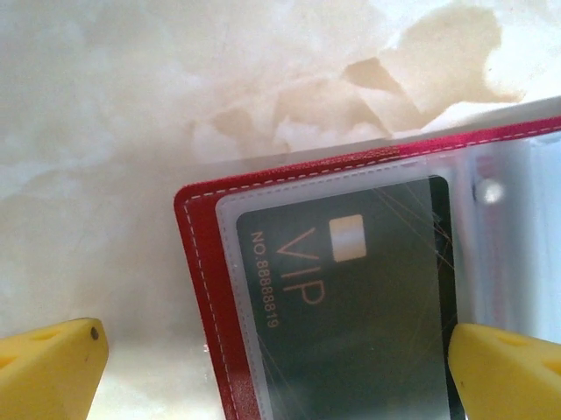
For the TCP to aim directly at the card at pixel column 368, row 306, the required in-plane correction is 0.023 m right and 0.012 m up.
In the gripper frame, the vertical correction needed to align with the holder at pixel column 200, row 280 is 0.018 m up.
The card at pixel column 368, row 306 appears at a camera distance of 0.087 m.
